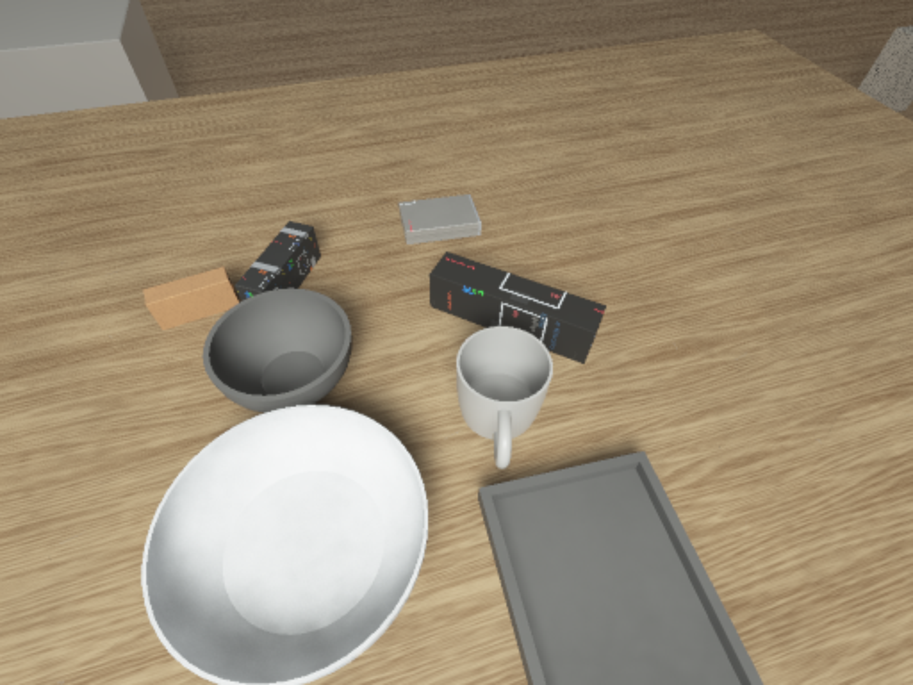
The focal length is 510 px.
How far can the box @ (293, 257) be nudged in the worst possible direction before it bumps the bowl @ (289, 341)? 1.3 centimeters.
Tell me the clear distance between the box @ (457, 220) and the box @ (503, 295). 6.6 centimeters.
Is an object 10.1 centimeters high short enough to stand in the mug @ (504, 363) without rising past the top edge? No.
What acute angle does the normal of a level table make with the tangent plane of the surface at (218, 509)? 54 deg.
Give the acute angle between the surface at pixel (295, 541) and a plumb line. 90 deg.
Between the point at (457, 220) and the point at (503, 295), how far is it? 14.3 centimeters.
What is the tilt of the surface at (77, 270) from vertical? 90 deg.
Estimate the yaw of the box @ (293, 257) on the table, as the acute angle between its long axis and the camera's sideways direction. 72 deg.
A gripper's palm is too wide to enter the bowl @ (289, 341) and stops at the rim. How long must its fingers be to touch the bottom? 4.8 centimeters.
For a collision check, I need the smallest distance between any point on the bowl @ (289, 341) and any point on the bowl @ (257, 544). 0.6 centimeters.
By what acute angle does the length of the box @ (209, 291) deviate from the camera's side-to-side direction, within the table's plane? 27 deg.
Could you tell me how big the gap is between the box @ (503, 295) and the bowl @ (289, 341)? 8.5 centimeters.
